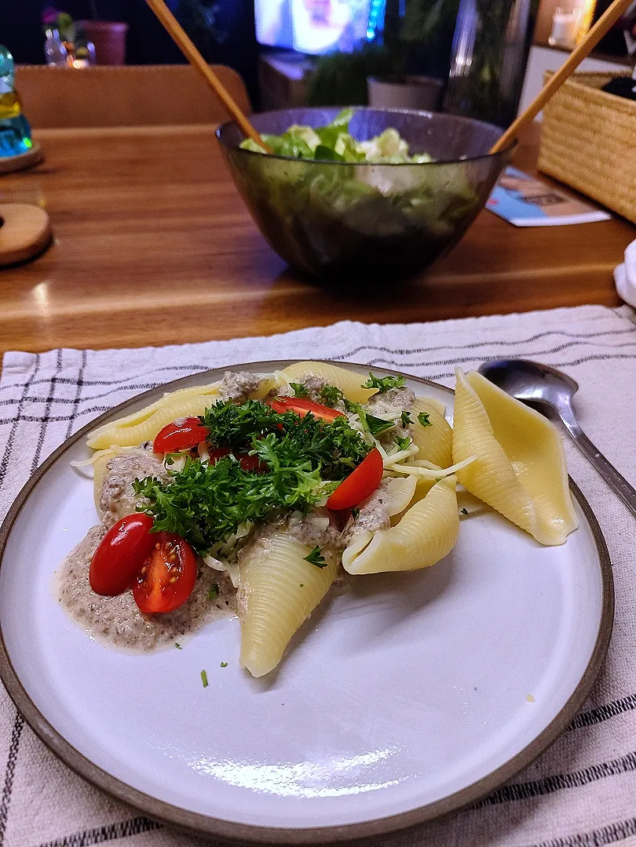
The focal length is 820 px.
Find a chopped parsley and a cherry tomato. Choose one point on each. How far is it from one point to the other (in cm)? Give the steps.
Chopped parsley: at (246, 491), depth ≈ 31.4 cm
Cherry tomato: at (121, 554), depth ≈ 30.8 cm
Gap in the image plane ≈ 5.2 cm
Depth gap = 31.4 - 30.8 = 0.6 cm
Straight-line distance = √(gap in the image plane² + depth gap²) = √(5.2² + 0.6²) = 5.2 cm
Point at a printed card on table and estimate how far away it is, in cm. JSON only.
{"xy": [537, 202], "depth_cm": 71.9}
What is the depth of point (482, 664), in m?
0.288
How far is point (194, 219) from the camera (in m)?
0.664
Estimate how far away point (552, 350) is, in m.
0.498
